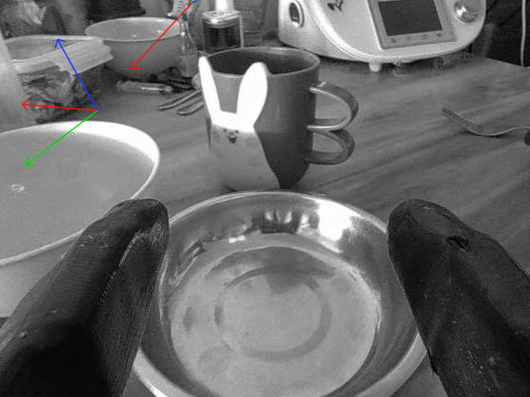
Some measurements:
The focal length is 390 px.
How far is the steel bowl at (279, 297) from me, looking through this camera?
202 mm
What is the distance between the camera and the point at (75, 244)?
71 mm
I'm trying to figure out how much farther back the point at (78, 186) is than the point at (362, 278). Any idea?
41 mm
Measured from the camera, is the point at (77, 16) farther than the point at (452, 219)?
Yes
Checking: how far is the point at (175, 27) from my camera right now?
536 mm
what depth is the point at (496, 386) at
61 mm
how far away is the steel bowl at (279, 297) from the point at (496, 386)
146 mm
